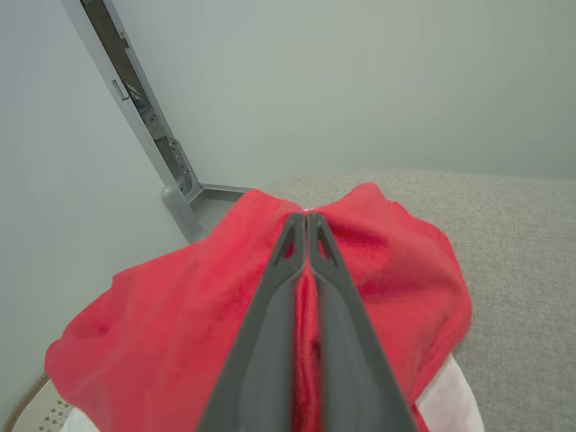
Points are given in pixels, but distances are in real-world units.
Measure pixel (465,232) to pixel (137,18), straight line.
73.6cm
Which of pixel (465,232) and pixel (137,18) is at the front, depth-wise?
pixel (465,232)
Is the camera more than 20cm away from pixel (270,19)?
yes
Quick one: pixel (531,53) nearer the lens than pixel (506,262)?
no
